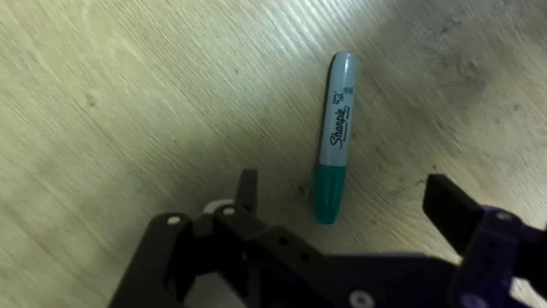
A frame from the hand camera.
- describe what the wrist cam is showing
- A Sharpie marker with a grey body and a teal end lies on a light wood-grain surface, with black gripper parts along the bottom of the view.
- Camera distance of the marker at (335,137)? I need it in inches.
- Its depth is about 9.3 inches.
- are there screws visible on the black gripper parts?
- Yes, several screw heads are visible on the black parts.
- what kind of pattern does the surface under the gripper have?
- It has a light wood-grain pattern with fine streaks.
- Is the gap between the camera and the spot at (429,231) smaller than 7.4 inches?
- No
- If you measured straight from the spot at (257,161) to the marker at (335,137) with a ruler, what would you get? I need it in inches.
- Close to 2.6 inches.
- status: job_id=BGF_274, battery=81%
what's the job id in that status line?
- The job id is BGF_274.
